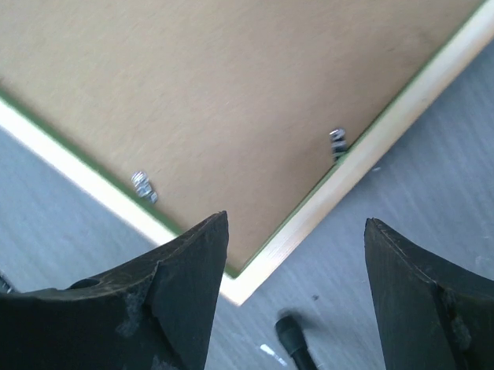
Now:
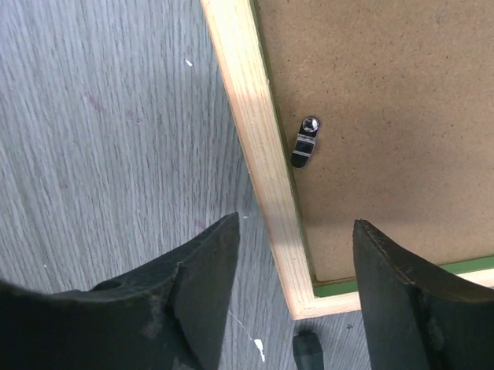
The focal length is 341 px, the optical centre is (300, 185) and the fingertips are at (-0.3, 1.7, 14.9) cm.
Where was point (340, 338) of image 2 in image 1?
[320, 313]
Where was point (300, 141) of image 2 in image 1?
[140, 190]
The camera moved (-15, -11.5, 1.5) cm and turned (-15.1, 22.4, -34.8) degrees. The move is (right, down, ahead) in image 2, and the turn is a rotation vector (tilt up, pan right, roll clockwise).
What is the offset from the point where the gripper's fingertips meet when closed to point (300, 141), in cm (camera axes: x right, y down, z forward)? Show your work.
Match in image 1: (140, 190)
Lens distortion: small
With the camera's turn undone = (140, 190) rotated by (15.1, -22.4, 34.8) degrees = (-14, -97)
Disparity in x = -14 - 300 = -314 px
Pixels from centre = -14 - 300 = -314 px
Depth = (focal length * move right - pixels from centre * move ahead) / disparity = (341 * (-15) - (-314) * 1.5) / (-314) = (-5115 - (-471)) / (-314) = -4644 / (-314) = 14.8 cm
Right of the camera = (x - centre x) * depth / focal length = (300 - 300) * 14.8 / 341 = 0.0 cm
Down from the camera = (y - centre y) * depth / focal length = (141 - 185) * 14.8 / 341 = -1.9 cm
Offset = (right, down, depth) - fingertips = (0.0, -1.9, 14.8) - (-0.3, 1.7, 14.9) = (0.3, -3.6, -0.1) cm
Between the fingers? no
